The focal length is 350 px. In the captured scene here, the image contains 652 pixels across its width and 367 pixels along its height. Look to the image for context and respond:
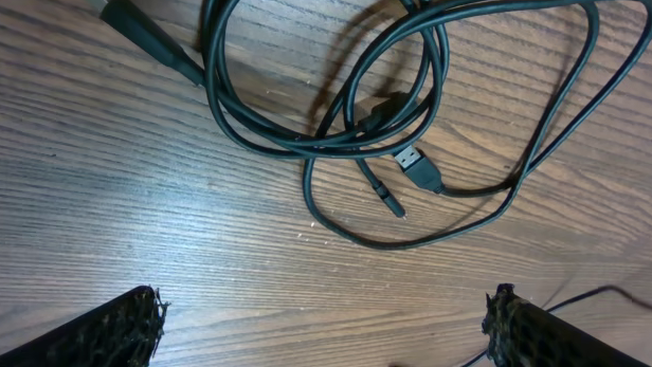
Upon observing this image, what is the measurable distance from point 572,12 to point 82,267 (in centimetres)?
29.3

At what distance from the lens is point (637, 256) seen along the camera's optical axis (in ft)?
1.243

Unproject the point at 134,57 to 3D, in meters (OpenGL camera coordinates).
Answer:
(-0.075, 0.049, -0.135)

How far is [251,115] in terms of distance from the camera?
15.0 cm

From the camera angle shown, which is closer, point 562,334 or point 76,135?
point 562,334

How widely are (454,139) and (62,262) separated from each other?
0.737ft

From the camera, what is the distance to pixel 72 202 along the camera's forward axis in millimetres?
159

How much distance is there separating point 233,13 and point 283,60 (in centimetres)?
2.7

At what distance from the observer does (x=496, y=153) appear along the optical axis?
22.4cm

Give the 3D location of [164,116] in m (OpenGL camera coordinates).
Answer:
(-0.071, 0.029, -0.150)

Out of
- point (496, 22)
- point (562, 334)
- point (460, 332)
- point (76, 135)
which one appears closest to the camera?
point (562, 334)

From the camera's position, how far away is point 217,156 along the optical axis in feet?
0.550

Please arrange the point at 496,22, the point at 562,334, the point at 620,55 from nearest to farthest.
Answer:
1. the point at 562,334
2. the point at 496,22
3. the point at 620,55

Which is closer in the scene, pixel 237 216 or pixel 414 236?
pixel 237 216

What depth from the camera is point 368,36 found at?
0.516 ft

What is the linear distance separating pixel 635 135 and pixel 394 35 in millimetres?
234

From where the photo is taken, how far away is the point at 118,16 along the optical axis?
119 mm

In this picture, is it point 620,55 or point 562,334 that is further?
point 620,55

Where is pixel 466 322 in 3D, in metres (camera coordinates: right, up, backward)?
(0.141, -0.140, -0.343)

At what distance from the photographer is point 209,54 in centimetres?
13.0

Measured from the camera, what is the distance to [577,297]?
394 mm

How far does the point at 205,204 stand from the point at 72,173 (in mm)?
59

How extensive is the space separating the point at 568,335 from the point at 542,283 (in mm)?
338
